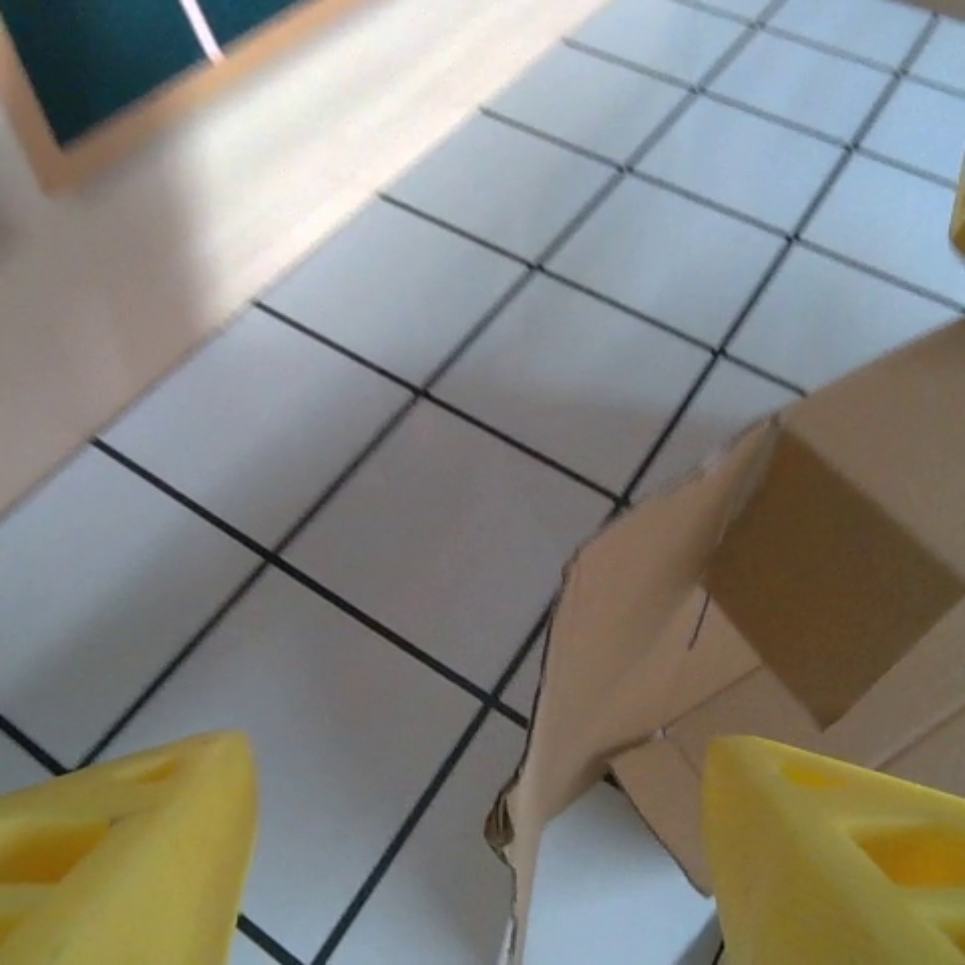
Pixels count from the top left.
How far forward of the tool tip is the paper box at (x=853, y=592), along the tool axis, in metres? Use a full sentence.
The fingertips would draw even with the paper box at (x=853, y=592) after a forward move of 0.063 metres.
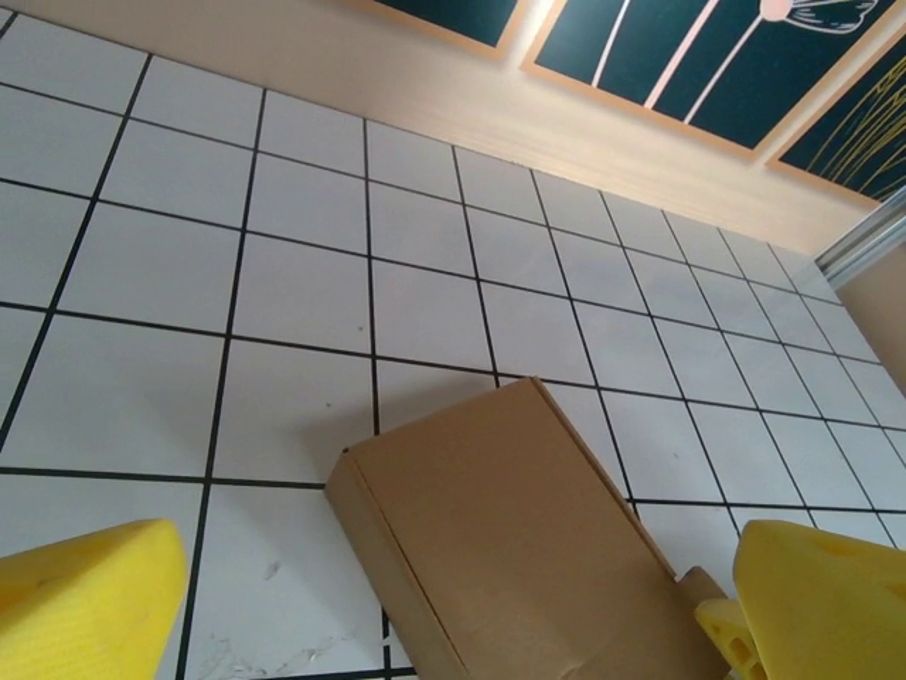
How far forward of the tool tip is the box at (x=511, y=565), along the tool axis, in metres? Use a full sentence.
The fingertips would draw even with the box at (x=511, y=565) after a forward move of 0.144 metres.
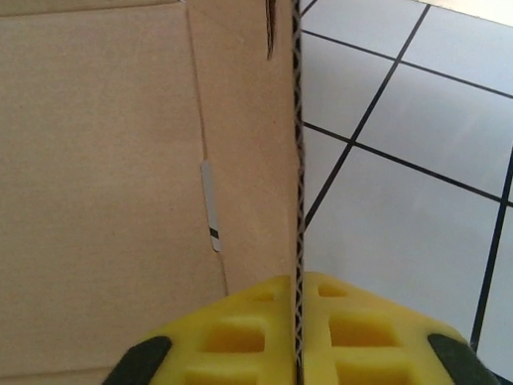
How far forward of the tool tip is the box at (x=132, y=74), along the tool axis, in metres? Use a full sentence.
The fingertips would draw even with the box at (x=132, y=74) after a forward move of 0.063 metres.
